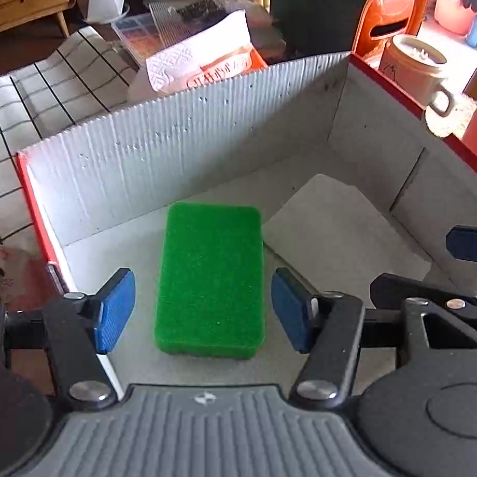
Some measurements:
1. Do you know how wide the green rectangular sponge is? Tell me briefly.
Edge to edge, the green rectangular sponge spans 6.7 centimetres.
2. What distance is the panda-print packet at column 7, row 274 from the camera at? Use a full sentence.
The panda-print packet at column 7, row 274 is at a depth of 25.6 centimetres.
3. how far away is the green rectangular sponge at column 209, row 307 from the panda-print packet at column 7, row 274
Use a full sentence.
The 3D distance between the panda-print packet at column 7, row 274 and the green rectangular sponge at column 209, row 307 comes to 15.0 centimetres.
